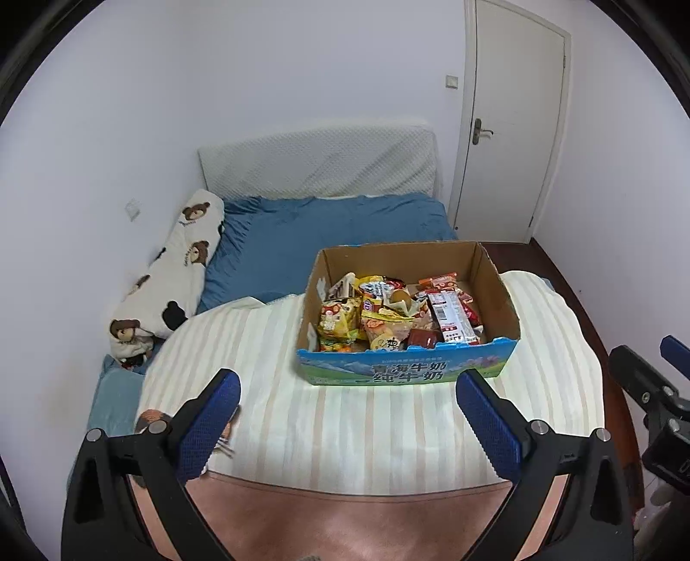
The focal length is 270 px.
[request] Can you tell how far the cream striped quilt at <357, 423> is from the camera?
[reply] about 38 centimetres
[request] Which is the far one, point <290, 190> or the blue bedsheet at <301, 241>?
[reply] point <290, 190>
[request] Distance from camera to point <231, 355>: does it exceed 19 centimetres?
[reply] yes
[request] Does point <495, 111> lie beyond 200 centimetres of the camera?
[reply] no
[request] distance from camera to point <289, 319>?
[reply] about 51 centimetres
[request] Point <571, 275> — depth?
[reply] about 149 centimetres
